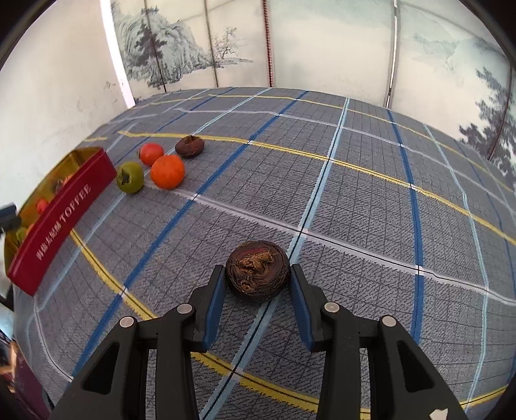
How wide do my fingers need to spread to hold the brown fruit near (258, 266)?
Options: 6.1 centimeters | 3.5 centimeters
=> 3.5 centimeters
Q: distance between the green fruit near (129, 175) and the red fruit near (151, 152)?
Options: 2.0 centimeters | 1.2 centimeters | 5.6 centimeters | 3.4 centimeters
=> 5.6 centimeters
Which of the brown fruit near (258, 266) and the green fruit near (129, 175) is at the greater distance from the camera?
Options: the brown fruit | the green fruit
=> the green fruit
